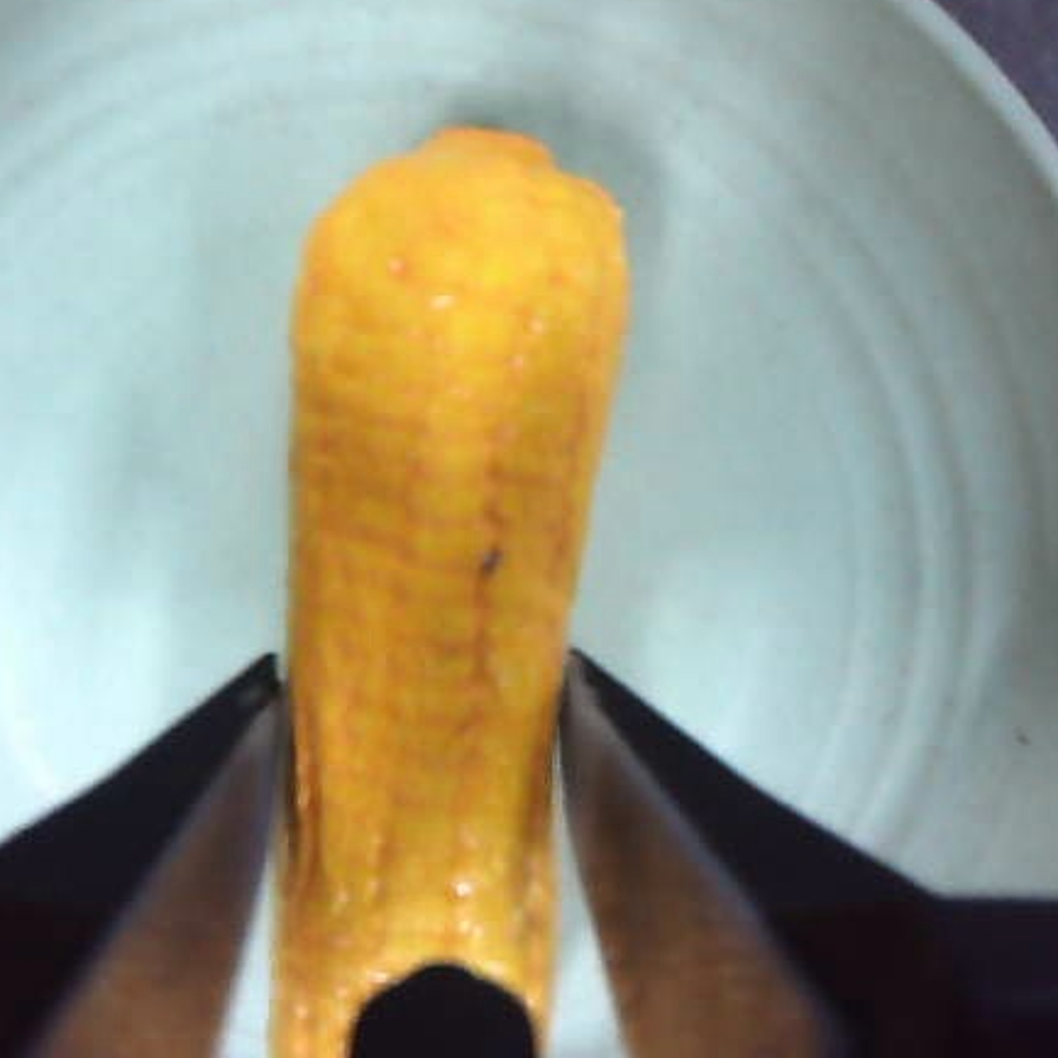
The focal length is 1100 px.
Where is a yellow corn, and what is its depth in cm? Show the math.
Position in the image: (463, 294)
Edges: (440, 961), (466, 131)
Span in the image = sqrt((466 - 440)**2 + (961 - 131)**2) = 830 px
Real span ~ 9.1 cm
Distance from the camera = focal length * real span / span in the image = 1100 * 9.1 / 830 = 12.1 cm
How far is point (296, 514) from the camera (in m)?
0.122
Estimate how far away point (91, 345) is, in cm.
15.0
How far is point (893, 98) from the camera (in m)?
0.133
